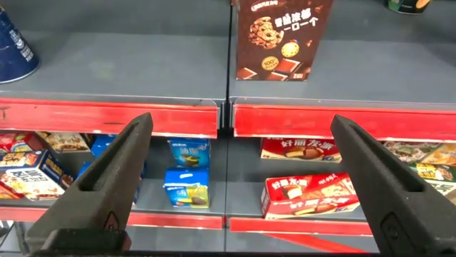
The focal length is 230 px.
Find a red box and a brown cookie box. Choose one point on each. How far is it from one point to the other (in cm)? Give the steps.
Red box: at (311, 195), depth ≈ 52.7 cm
Brown cookie box: at (281, 24), depth ≈ 25.2 cm
Offset across the image ≈ 29.5 cm
Depth offset = 52.7 - 25.2 = 27.5 cm
Total distance = √(offset across the image² + depth offset²) = √(29.5² + 27.5²) = 40.3 cm
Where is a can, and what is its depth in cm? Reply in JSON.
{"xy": [19, 61], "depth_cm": 29.0}
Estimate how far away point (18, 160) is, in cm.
49.1
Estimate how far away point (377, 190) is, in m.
0.086
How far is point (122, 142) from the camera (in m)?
0.098
